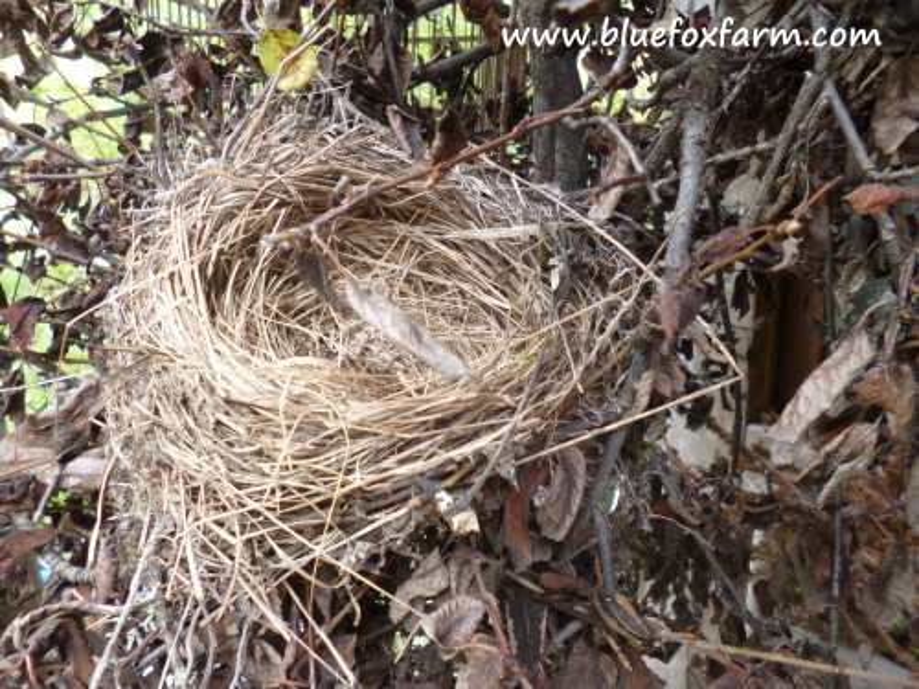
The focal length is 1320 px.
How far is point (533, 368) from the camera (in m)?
0.38
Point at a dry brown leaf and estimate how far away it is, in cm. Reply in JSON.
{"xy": [403, 331], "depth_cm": 31.7}
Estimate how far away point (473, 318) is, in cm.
45.5
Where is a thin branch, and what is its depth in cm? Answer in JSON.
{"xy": [453, 160], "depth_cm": 32.8}
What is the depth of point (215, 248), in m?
0.42
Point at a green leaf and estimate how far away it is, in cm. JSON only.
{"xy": [283, 48], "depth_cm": 39.5}
